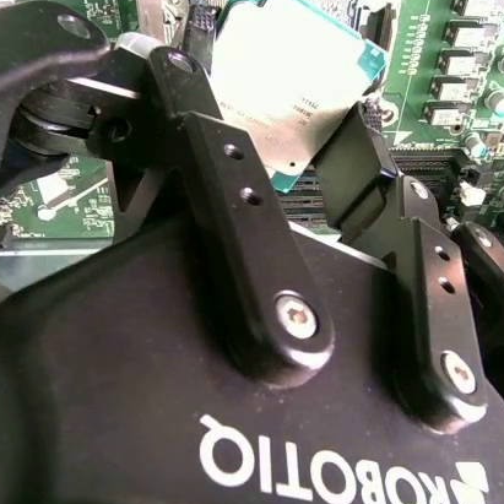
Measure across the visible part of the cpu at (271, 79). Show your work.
Actual size ≈ 4.5 cm
Opposite edges: (215, 42), (337, 124)
Apparent size = sqrt((337 - 215)^2 + (124 - 42)^2) = 147 px
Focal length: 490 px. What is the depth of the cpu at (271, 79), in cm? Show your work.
Depth = focal length * actual size / apparent size = 490 * 4.5 / 147 = 15.0 cm
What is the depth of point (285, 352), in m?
0.07
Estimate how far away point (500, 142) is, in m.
0.21
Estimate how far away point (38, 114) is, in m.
0.11
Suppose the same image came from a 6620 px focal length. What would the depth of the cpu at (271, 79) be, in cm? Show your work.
Depth = focal length * actual size / apparent size = 6620 * 4.5 / 147 = 202.7 cm
